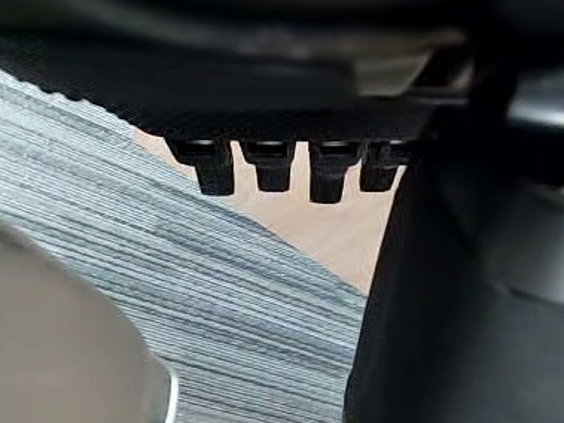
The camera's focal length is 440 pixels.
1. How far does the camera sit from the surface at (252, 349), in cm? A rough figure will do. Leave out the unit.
53
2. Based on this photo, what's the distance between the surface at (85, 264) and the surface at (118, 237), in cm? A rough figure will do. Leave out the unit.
5
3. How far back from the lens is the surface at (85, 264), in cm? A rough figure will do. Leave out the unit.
49
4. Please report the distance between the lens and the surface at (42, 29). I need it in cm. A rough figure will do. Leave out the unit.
5
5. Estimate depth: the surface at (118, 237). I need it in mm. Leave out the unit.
515
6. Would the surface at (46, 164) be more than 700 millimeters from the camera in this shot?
no
